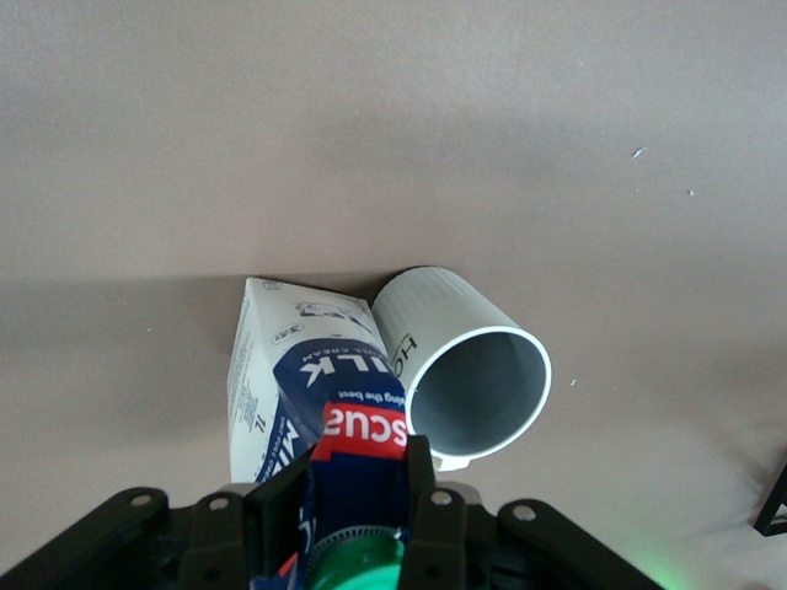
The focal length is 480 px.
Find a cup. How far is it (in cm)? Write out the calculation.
Location: (474, 374)
Opposite edges: (439, 268), (496, 450)
Apparent size = sqrt((496 - 439)**2 + (450 - 268)**2) = 191 px
Real size ~ 11.6 cm
Distance = focal length * real size / apparent size = 480 * 11.6 / 191 = 29.2 cm
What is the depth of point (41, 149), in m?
0.233
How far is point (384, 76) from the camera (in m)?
0.262
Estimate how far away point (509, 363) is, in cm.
28.5
